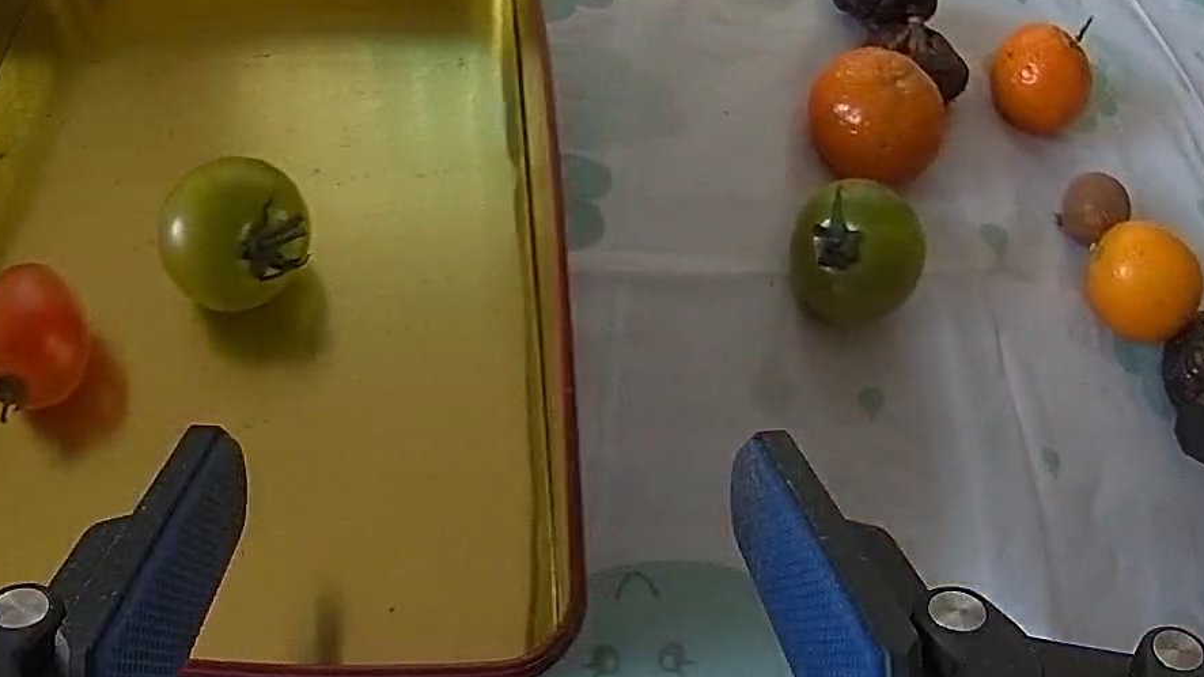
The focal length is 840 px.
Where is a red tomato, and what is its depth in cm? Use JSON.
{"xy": [23, 318], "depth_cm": 16.6}
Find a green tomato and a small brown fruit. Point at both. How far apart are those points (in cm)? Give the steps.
Green tomato: at (235, 214), depth ≈ 18.1 cm
Small brown fruit: at (1095, 201), depth ≈ 21.1 cm
Difference in the image plane ≈ 24.7 cm
Depth difference = 21.1 − 18.1 = 3.0 cm
Straight-line distance = √(difference in the image plane² + depth difference²) = √(24.7² + 3.0²) = 24.9 cm
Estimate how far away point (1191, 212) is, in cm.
23.4
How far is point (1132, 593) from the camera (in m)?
0.158
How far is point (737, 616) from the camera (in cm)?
16.2
